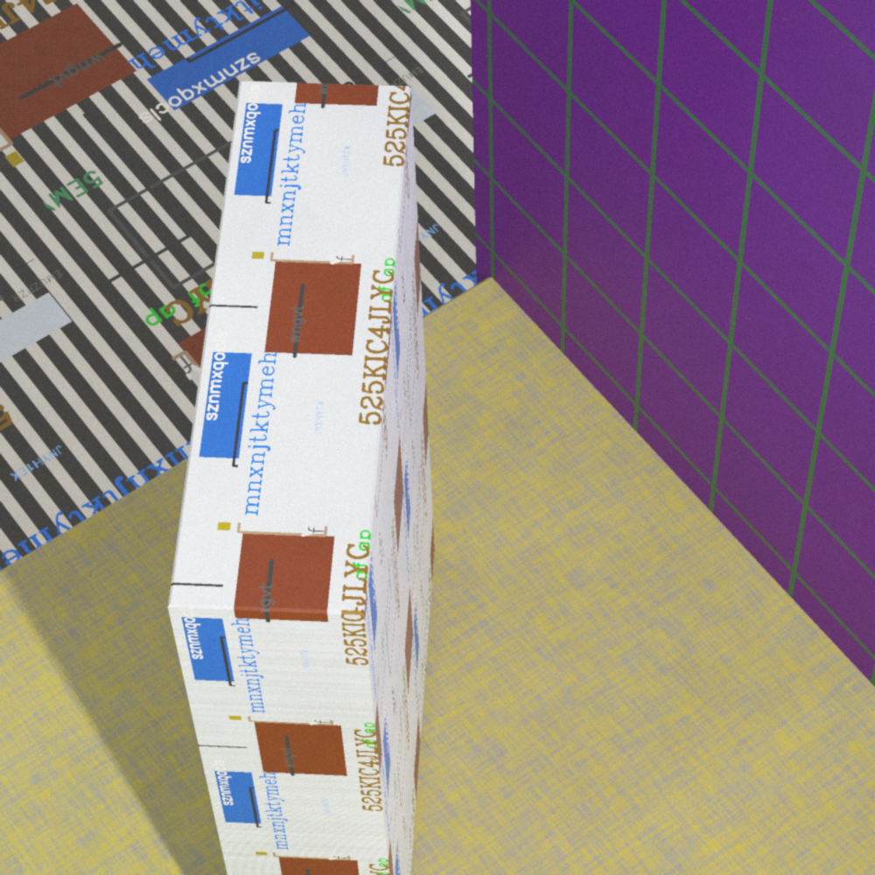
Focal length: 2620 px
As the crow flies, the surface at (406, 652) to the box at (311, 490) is 0.18m.
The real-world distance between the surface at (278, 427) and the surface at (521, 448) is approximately 0.35m.
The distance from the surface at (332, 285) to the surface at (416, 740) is 0.27m.
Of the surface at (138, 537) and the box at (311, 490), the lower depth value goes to the box at (311, 490).
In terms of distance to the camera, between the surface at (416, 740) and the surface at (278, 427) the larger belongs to the surface at (416, 740).
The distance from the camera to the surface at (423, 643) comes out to 1.04m.
